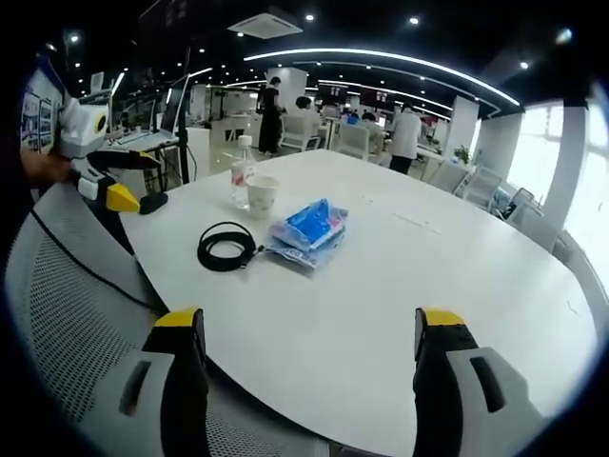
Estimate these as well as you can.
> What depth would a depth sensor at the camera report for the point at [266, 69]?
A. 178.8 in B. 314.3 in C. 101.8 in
A
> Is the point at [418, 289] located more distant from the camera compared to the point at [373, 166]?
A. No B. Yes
A
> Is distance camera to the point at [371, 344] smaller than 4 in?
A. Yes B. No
B
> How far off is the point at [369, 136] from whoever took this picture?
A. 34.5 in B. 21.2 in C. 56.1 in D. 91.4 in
D
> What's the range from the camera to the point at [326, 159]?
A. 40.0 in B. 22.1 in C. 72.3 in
A
